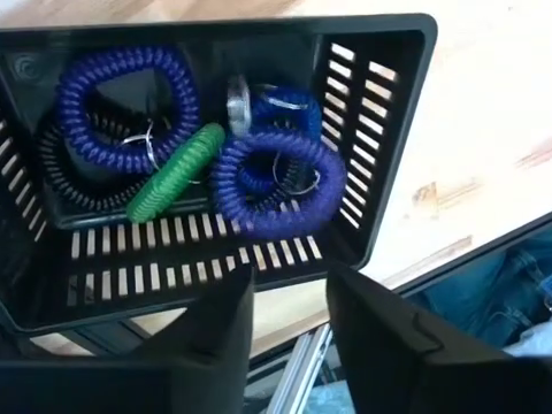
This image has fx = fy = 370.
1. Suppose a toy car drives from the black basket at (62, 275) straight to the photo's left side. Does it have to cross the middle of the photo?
No.
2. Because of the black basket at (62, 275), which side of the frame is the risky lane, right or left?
Left.
